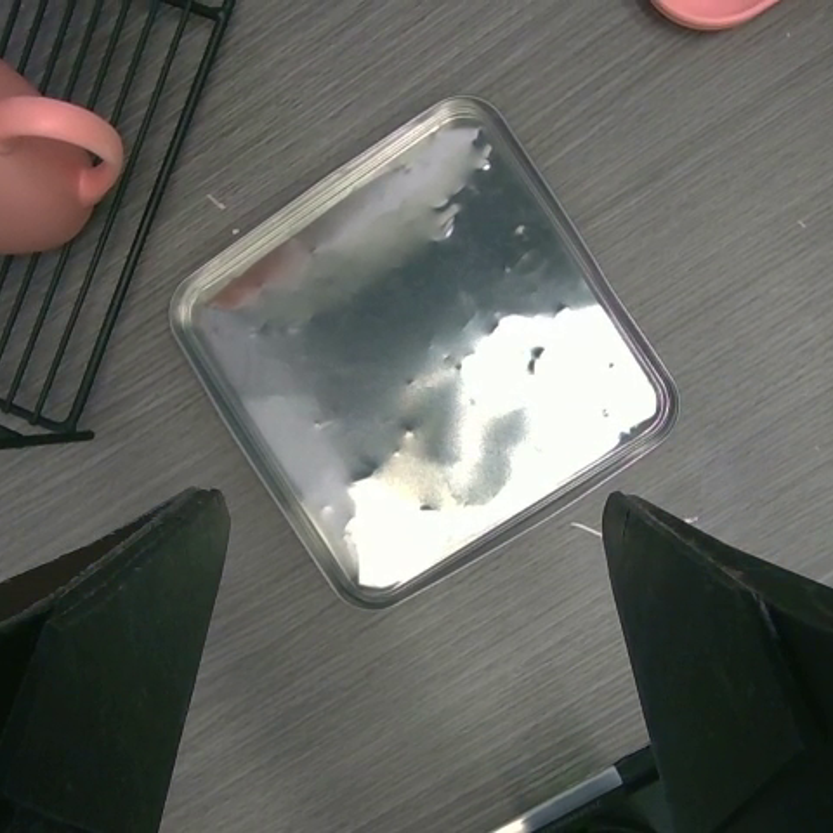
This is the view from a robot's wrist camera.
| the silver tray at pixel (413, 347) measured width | 18.9 centimeters. |
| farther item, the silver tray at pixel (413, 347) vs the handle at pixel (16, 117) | The silver tray. |
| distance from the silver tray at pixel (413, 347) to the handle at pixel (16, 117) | 17.8 centimeters. |
